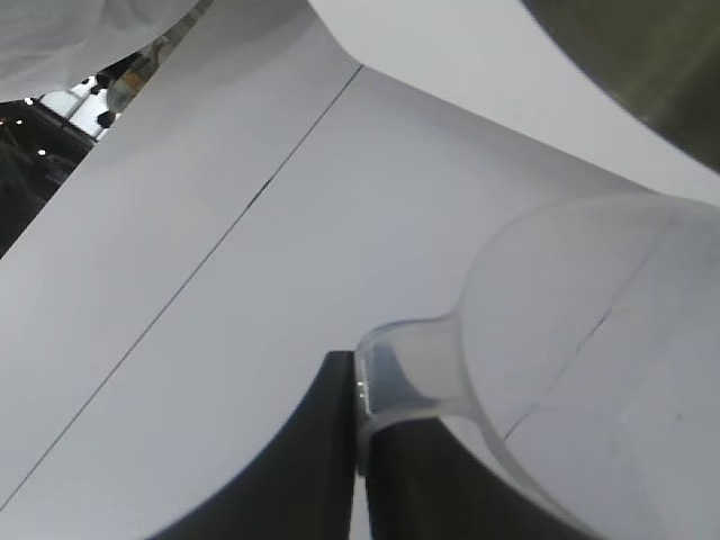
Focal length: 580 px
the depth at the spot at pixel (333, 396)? about 9.8 centimeters
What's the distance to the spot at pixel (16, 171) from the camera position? about 236.7 centimeters
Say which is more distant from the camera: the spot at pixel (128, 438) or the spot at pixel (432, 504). the spot at pixel (128, 438)
